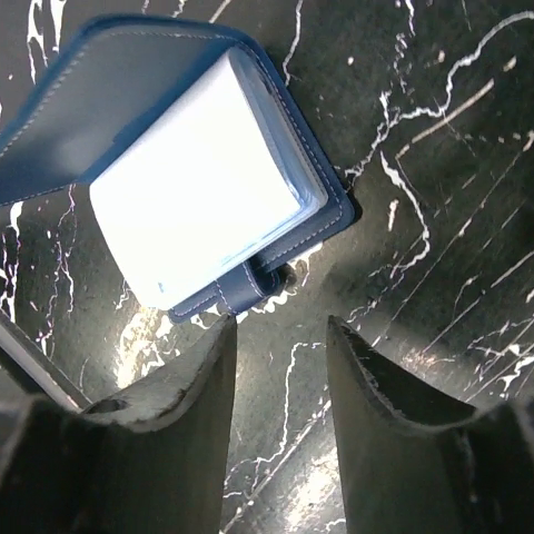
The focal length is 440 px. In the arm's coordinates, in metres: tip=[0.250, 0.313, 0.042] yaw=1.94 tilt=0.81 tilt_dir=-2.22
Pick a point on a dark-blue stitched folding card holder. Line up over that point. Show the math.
Dark-blue stitched folding card holder: at (136, 78)
Going straight down, the gripper lands at: (321, 305)
Error right in the image ≈ -0.034 m
Error up in the image ≈ 0.079 m
Image right, in the arm's axes = (cos(yaw), sin(yaw)) = (cos(1.94), sin(1.94)) = (-0.361, 0.933)
Image up, in the arm's axes = (-sin(yaw), cos(yaw)) = (-0.933, -0.361)
Move = error right × image right + error up × image up = -0.034 × (-0.361, 0.933) + 0.079 × (-0.933, -0.361) = (-0.061, -0.060) m
Target = tip + move = (0.250, 0.313) + (-0.061, -0.060) = (0.189, 0.253) m
Length of the move = √((-0.061)² + (-0.060)²) = 0.086 m
Lined up already (within 0.02 m)? 0.086 ≥ 0.02, so no
